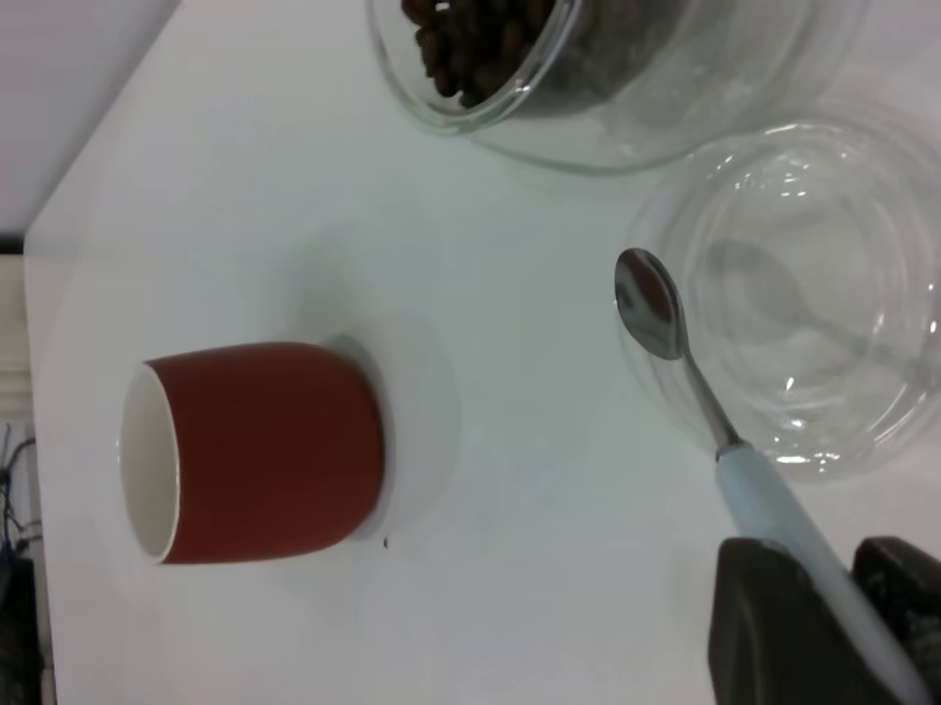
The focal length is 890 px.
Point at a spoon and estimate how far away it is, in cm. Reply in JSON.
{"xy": [874, 639], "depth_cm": 11.7}
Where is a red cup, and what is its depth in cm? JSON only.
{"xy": [253, 441], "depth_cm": 34.2}
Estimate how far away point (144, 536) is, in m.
0.373
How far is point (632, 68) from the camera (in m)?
0.211
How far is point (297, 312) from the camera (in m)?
0.441
